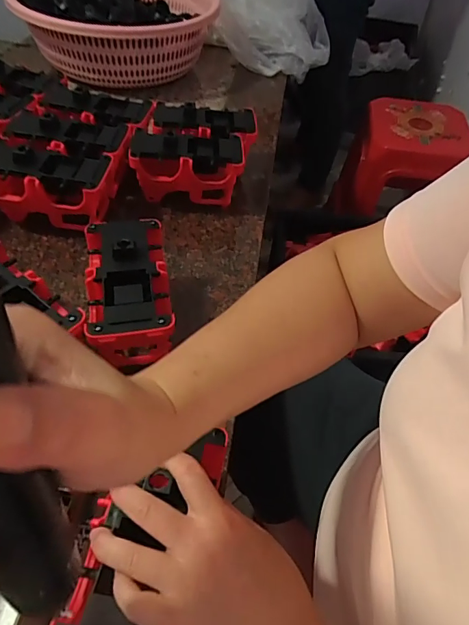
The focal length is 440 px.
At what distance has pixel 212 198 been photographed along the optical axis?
2.080 feet

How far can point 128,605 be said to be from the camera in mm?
269

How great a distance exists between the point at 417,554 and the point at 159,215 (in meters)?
0.545

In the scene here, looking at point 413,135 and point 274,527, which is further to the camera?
point 413,135

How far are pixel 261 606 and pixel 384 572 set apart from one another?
0.252 feet

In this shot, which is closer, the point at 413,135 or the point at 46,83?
the point at 46,83

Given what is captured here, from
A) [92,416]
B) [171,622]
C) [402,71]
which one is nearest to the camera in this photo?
[92,416]

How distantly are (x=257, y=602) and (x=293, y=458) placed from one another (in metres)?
0.329

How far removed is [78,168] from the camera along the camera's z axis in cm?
57.2

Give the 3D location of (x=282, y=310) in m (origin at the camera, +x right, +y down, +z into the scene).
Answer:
(0.030, -0.002, 0.277)

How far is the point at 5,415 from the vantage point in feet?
0.351

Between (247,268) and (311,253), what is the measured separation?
0.833 feet

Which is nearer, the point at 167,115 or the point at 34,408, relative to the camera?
the point at 34,408

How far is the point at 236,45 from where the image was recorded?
909 mm

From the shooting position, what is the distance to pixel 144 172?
0.590 m

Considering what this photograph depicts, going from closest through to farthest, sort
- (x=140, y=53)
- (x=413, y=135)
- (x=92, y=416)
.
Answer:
(x=92, y=416) < (x=140, y=53) < (x=413, y=135)

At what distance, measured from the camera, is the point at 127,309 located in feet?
1.374

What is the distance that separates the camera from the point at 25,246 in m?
0.580

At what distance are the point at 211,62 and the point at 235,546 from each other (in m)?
1.000

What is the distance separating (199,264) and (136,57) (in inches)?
17.72

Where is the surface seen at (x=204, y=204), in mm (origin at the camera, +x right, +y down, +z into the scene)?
(-44, -159, 640)

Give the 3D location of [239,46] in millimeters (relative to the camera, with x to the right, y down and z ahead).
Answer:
(10, -571, 911)

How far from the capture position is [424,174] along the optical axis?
1.174 metres
